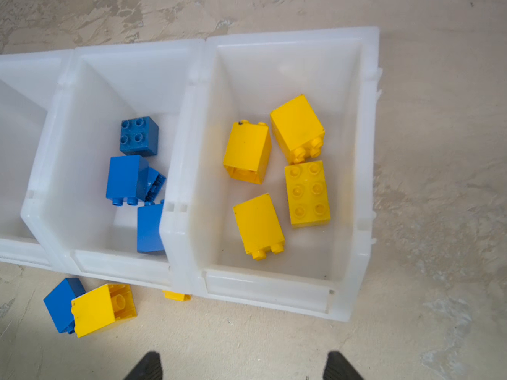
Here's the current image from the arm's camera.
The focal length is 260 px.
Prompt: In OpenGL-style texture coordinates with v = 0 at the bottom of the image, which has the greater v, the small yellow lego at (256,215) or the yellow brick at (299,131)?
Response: the yellow brick

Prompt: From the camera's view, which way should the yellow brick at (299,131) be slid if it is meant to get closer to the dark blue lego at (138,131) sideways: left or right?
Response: left

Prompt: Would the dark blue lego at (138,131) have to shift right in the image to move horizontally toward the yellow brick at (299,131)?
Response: yes

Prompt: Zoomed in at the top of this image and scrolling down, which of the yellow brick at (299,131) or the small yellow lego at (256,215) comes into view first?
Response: the yellow brick

